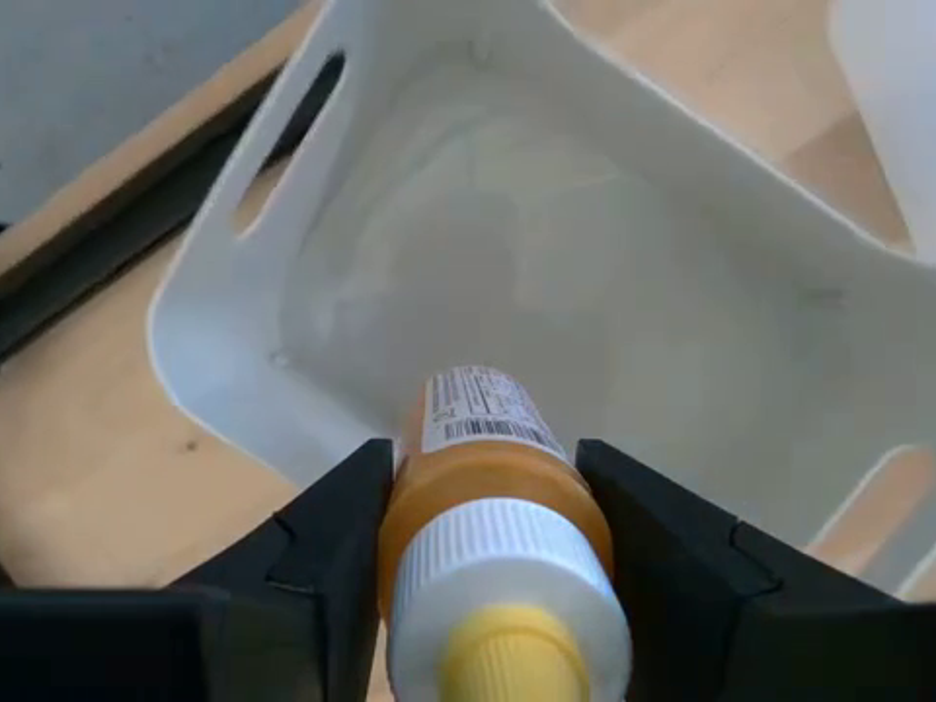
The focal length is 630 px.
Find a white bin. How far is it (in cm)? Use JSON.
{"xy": [519, 223], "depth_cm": 22.2}
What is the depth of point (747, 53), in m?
0.214
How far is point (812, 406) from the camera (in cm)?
22.5
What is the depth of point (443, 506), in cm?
8.0
